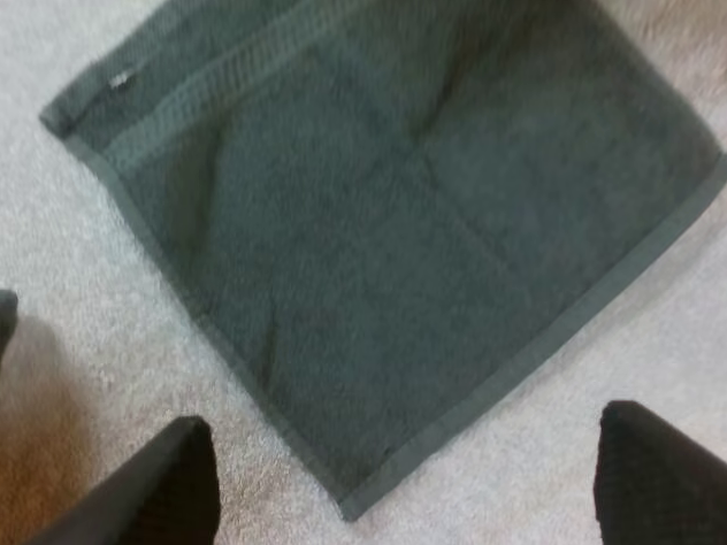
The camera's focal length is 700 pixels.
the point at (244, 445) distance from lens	14 inches
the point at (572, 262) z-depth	15 inches
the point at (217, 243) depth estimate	15 inches
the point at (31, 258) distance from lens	14 inches
